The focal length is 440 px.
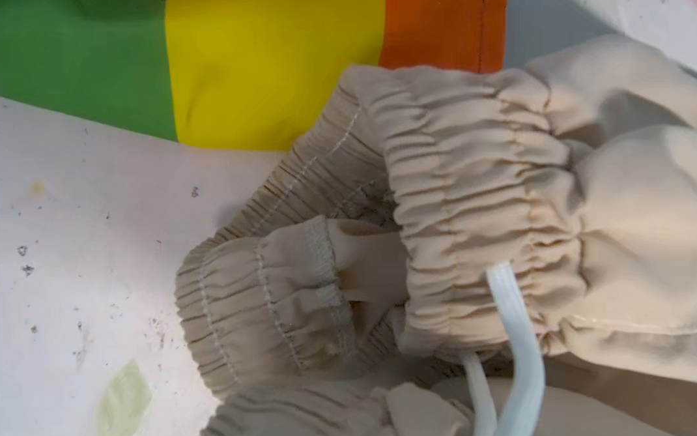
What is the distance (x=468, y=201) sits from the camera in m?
0.108

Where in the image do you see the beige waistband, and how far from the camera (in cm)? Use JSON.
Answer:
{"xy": [484, 196], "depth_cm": 10.8}

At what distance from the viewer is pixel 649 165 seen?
0.111 m

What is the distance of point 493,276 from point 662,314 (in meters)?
0.061

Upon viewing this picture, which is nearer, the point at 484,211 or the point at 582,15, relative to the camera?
the point at 484,211

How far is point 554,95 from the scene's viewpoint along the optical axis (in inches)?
4.77

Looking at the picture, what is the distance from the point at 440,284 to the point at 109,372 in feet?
0.422

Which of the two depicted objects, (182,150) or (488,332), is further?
(182,150)

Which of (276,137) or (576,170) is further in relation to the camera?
(276,137)

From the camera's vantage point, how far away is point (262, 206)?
5.92 inches

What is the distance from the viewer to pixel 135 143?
16.8cm

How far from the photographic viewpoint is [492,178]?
0.358 feet

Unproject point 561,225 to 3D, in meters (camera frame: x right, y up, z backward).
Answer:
(0.055, -0.002, -0.110)

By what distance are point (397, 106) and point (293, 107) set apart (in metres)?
0.052

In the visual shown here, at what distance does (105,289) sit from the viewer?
0.164 metres

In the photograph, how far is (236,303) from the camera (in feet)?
0.423

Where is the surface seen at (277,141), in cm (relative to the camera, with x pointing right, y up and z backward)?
(-2.5, 2.5, -16.6)
